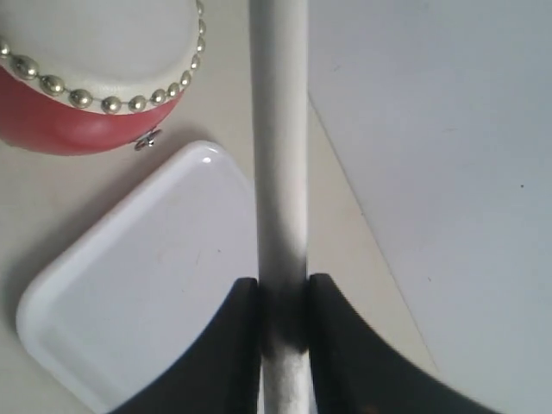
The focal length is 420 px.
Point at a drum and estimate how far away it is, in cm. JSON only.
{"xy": [95, 71], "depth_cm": 19.8}
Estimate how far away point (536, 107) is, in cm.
32.8
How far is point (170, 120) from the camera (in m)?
0.345
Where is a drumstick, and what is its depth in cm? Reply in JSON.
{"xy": [277, 21], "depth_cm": 8.7}
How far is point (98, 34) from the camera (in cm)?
20.2
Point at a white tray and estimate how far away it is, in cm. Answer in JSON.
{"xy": [117, 308], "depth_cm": 28.6}
